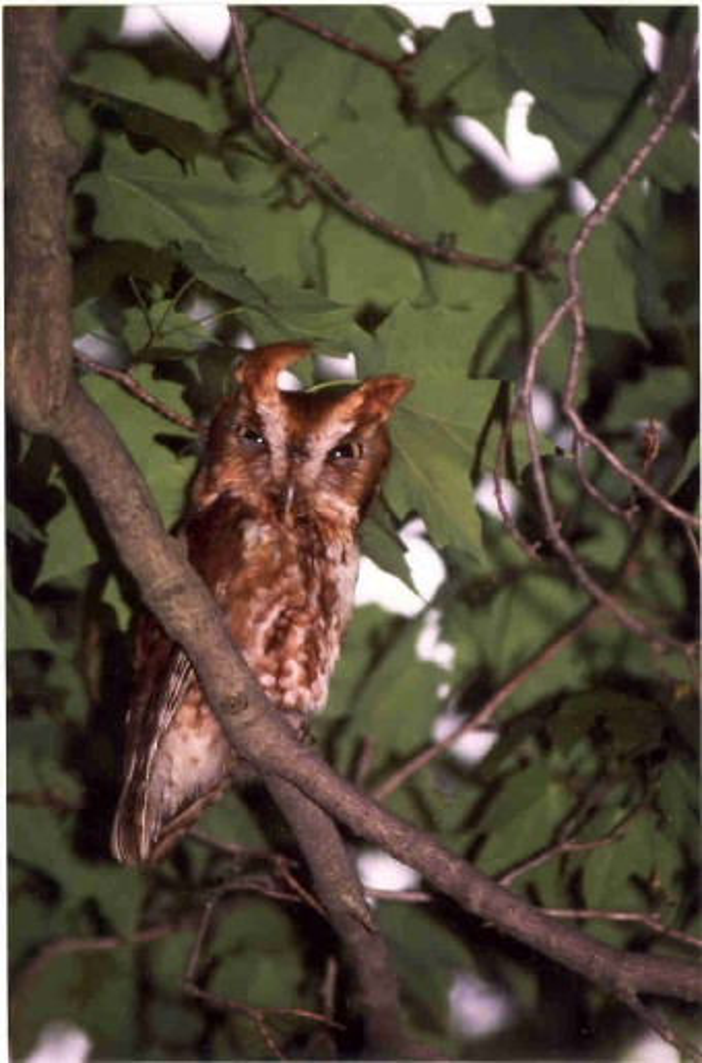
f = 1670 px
Quick one: depth of the thin twig located at 341,188? Roughly is fine.
Answer:
About 65 cm.
the camera and the eastern screech owl located at 257,578 less than 30 cm apart?
Answer:
No.
Determine whether the green leaf located at 438,422 is located at a distance greater than 40 cm from the camera.
Answer:
Yes.
depth from camera for the spot at 418,283
Roughly is fine.
Answer:
About 67 cm.
By what amount is the spot at 323,58 deeper than the spot at 50,378? Roughly is fine.
Answer:
About 12 cm.
